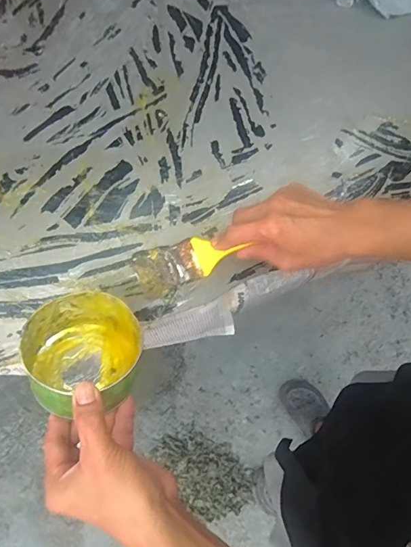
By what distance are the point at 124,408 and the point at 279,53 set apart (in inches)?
20.43

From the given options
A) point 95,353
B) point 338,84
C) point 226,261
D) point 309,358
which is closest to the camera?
point 95,353

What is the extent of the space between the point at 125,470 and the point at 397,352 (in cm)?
127.3

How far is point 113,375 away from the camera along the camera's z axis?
0.413 meters

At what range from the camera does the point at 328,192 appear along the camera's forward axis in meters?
0.537

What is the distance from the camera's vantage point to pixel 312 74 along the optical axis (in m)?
0.578

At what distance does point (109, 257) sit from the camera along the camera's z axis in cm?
51.0

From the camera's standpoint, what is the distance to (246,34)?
0.611 m

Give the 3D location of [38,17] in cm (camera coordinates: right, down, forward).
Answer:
(-25.4, -39.2, 65.2)

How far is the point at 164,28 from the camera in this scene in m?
0.624

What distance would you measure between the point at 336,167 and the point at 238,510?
1.078 m

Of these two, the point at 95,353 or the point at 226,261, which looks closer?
the point at 95,353

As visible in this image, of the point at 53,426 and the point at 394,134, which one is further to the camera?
the point at 394,134

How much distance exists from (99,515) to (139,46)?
1.934 ft

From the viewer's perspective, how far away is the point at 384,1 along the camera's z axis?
2.069 feet

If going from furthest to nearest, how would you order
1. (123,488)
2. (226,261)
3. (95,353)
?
(226,261)
(95,353)
(123,488)

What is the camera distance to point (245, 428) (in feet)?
4.323

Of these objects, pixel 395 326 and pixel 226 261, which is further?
pixel 395 326

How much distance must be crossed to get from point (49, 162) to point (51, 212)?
2.77 inches

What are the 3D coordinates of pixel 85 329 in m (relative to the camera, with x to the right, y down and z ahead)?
(-0.124, 0.059, 0.438)

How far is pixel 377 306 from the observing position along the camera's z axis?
1.464m

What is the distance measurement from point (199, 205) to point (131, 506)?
335 mm

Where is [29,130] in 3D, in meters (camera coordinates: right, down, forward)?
(-0.233, -0.190, 0.564)
